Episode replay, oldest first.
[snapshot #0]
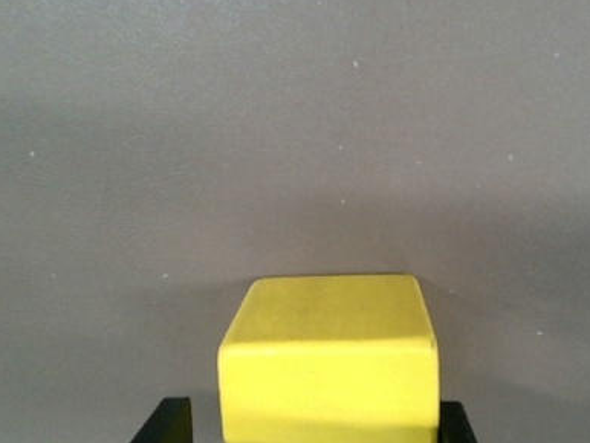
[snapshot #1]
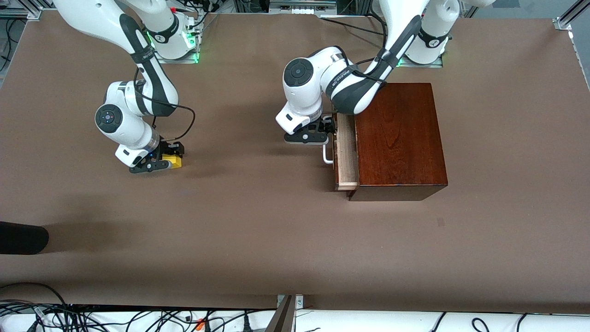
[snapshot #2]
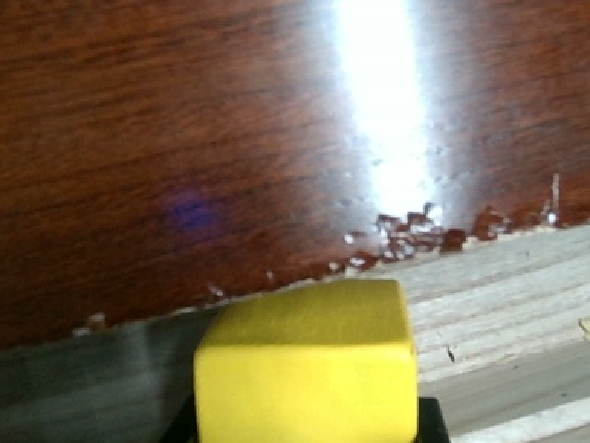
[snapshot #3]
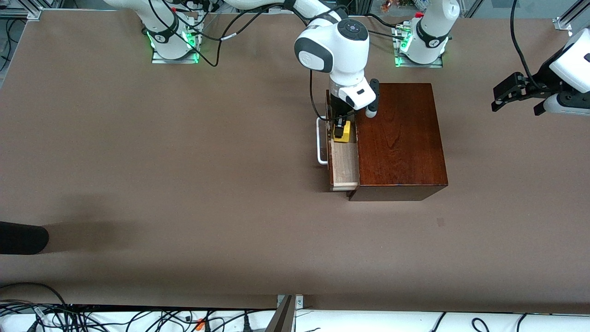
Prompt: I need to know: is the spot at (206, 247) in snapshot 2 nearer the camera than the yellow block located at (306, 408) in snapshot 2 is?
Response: Yes

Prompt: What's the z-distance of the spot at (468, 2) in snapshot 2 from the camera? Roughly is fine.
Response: Approximately 110 millimetres.

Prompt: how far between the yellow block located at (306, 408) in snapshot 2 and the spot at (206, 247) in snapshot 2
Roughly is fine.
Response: About 47 millimetres, straight-line.

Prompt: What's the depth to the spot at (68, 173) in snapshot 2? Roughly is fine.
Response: Its depth is about 105 millimetres.

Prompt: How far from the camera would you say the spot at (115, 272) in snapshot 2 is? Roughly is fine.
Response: Roughly 107 millimetres.

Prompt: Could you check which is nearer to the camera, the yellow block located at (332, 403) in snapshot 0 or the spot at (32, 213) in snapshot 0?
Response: The yellow block located at (332, 403) in snapshot 0 is nearer the lens.

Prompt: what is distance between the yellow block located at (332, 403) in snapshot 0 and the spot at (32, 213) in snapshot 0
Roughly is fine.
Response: Roughly 110 millimetres.

